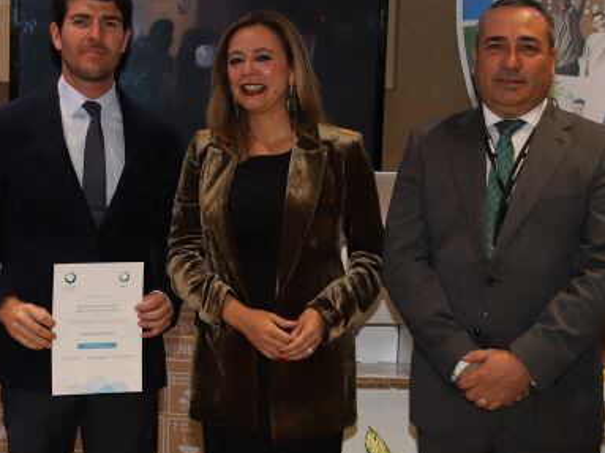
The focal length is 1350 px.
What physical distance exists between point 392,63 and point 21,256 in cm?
238

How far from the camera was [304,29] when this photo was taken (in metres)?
4.68

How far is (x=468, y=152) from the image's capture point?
3029mm

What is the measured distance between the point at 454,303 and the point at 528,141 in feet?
1.28

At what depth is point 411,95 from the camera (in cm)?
517

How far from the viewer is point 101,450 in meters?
3.16

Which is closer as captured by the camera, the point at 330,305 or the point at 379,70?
the point at 330,305

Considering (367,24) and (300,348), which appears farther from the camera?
(367,24)

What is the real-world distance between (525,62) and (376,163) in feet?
6.07

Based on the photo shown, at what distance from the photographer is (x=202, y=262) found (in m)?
3.02

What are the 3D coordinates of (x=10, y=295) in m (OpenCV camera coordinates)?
(-0.67, 0.16, 3.07)

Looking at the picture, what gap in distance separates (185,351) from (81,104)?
2041 mm

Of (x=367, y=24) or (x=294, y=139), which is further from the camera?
(x=367, y=24)

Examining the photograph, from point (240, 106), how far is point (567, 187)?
733mm

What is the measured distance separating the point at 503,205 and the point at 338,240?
37 centimetres

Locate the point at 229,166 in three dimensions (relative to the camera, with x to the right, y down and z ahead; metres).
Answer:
(-0.16, -0.13, 2.99)

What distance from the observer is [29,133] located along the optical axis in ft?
10.1

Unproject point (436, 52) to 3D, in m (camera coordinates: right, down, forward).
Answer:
(0.50, -0.65, 5.14)

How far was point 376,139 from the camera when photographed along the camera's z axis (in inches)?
185

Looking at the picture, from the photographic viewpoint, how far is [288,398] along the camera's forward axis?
9.62 feet

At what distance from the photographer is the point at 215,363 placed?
2.98 metres
